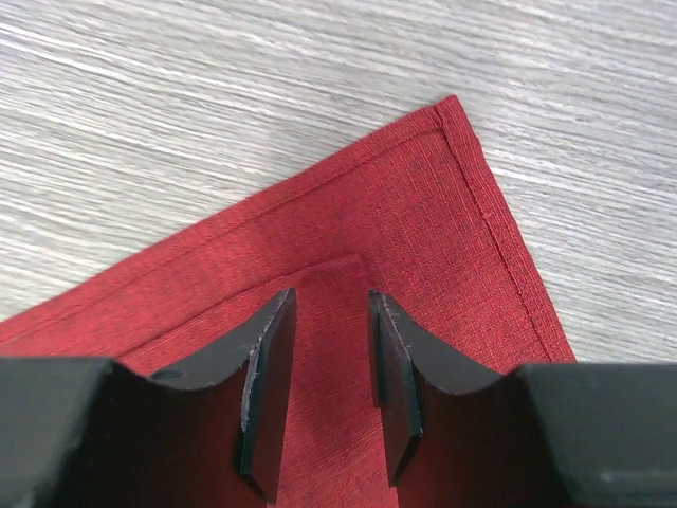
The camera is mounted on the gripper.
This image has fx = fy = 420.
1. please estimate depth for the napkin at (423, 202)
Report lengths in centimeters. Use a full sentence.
From the viewpoint of this photo, the napkin at (423, 202) is 15.7 cm away.
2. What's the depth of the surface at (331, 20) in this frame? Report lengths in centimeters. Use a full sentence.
The surface at (331, 20) is at a depth of 15.5 cm.
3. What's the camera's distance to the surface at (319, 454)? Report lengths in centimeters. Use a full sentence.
The estimated depth of the surface at (319, 454) from the camera is 16.4 cm.
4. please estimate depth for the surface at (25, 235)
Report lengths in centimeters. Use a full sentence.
From where the picture was taken, the surface at (25, 235) is about 16.4 cm away.
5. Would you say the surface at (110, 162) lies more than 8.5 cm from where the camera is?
yes
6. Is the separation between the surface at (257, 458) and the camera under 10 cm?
yes
